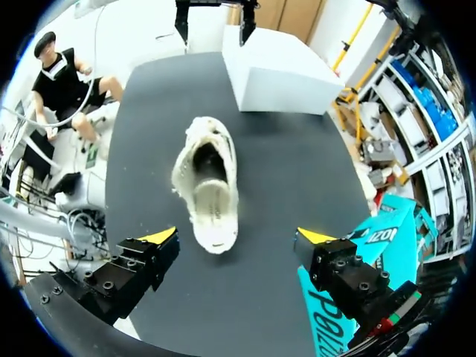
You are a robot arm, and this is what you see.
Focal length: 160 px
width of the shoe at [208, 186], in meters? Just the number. 0.089
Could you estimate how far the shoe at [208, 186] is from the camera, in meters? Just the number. 0.232
